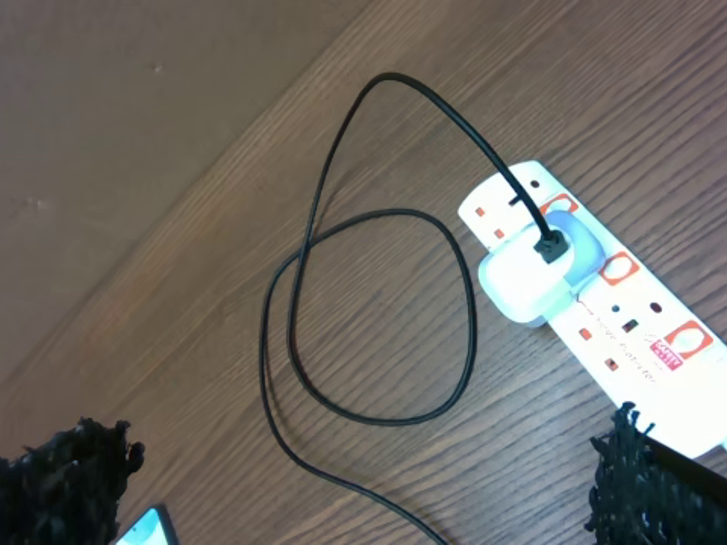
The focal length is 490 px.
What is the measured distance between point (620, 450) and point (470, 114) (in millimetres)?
349

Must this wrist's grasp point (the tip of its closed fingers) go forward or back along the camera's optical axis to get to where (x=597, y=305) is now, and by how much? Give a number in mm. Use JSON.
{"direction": "forward", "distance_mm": 197}

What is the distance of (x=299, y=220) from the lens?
46.6 cm

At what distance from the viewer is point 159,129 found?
19.41 inches

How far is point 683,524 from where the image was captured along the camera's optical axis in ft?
0.237

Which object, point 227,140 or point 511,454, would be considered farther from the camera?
point 227,140

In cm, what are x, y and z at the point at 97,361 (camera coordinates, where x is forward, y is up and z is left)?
(58.0, -10.4, 31.4)

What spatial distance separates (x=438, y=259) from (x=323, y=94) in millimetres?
220

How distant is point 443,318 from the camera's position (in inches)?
14.50

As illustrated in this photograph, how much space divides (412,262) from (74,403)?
461 mm

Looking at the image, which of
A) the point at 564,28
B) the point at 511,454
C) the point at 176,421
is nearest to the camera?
the point at 511,454

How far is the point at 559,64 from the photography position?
36.5 centimetres

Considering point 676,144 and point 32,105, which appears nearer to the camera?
point 676,144

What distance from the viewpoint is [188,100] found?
0.484 meters

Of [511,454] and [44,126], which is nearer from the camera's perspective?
[511,454]

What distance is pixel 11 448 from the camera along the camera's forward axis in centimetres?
63.8

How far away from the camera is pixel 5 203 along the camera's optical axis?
48.2 cm

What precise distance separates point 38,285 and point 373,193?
16.84 inches

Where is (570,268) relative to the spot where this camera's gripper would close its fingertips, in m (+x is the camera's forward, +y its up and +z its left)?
(0.181, 0.037, -0.116)

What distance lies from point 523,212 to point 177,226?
0.393m

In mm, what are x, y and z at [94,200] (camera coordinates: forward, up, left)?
(524, 77, 287)

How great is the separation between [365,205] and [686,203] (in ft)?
0.779

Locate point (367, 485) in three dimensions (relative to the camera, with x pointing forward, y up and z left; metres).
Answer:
(0.370, -0.160, -0.003)

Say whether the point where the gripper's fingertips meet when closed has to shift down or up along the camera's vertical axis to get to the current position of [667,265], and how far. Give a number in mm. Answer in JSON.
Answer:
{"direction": "up", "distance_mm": 39}

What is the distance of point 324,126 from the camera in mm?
475

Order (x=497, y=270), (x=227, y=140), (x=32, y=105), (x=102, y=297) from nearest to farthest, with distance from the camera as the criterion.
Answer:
(x=497, y=270), (x=32, y=105), (x=227, y=140), (x=102, y=297)

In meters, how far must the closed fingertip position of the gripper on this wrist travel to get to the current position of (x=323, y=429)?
0.321
